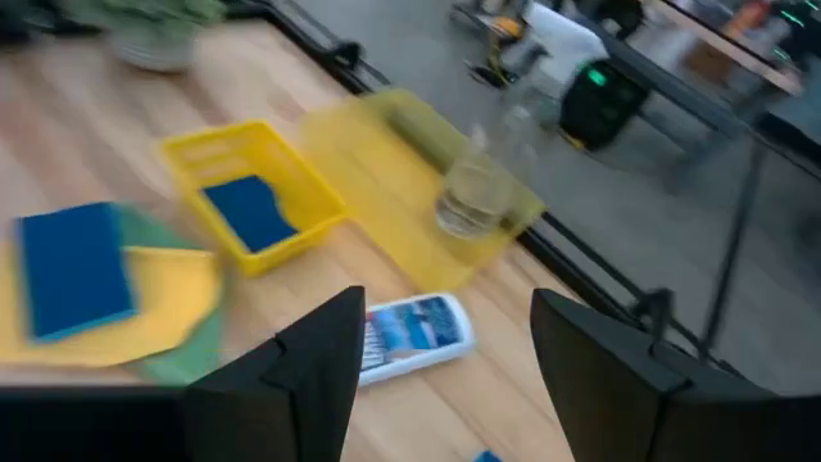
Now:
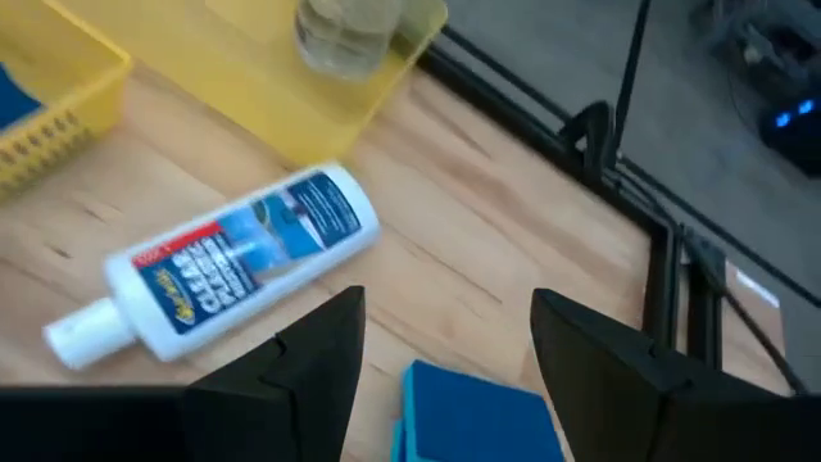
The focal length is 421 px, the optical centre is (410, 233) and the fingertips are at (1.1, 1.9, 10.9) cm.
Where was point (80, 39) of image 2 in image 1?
[325, 198]
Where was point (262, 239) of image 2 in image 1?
[398, 330]
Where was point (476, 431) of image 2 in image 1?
out of view
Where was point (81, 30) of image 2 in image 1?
[328, 193]
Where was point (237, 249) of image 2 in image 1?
[383, 332]
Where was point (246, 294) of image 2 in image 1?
[381, 363]
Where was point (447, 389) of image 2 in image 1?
out of view
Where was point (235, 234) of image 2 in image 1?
[383, 323]
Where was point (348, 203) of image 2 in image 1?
[455, 319]
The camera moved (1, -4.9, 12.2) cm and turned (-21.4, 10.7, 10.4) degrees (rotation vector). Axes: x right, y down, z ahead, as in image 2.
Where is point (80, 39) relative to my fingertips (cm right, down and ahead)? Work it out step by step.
In image 1: (325, 198)
Lens distortion: small
Without the rotation = (325, 198) rotated by (21.4, -10.7, -10.4) degrees = (202, 47)
Shift in x = 202 − 80 = 122 px
Pixels from centre = 202 − 410 = -208 px
Depth = (focal length × move right − pixels from centre × move ahead) ÷ shift = (421 × 1 − (-208) × 12.2) ÷ 122 = (421 − (-2537.6)) ÷ 122 = 2958.6 ÷ 122 = 24.3 cm
Right of the camera ≈ -19.3 cm
Down from the camera ≈ -11.3 cm
From the fingertips = (right, down, depth) − fingertips = (-19.3, -11.3, 24.3) − (1.1, 1.9, 10.9) = (-20.4, -13.2, 13.4) cm
Would closing now pinch that exact spot? no
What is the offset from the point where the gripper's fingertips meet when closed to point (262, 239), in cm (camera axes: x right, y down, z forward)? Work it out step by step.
In image 1: (398, 330)
Lens distortion: small
Without the rotation = (398, 330) rotated by (21.4, -10.7, -10.4) degrees = (322, 179)
Shift in x = 322 − 262 = 60 px
Pixels from centre = 322 − 410 = -88 px
Depth = (focal length × move right − pixels from centre × move ahead) ÷ shift = (421 × 1 − (-88) × 12.2) ÷ 60 = (421 − (-1073.6)) ÷ 60 = 1494.6 ÷ 60 = 24.9 cm
Right of the camera = (x − centre x) × depth ÷ focal length = (262 − 410) × 24.9 ÷ 421 = -8.8 cm
Down from the camera = (y − centre y) × depth ÷ focal length = (239 − 233) × 24.9 ÷ 421 = 0.4 cm
From the fingertips = (right, down, depth) − fingertips = (-8.8, 0.4, 24.9) − (1.1, 1.9, 10.9) = (-9.9, -1.5, 14.0) cm
Would closing now pinch that exact spot? no
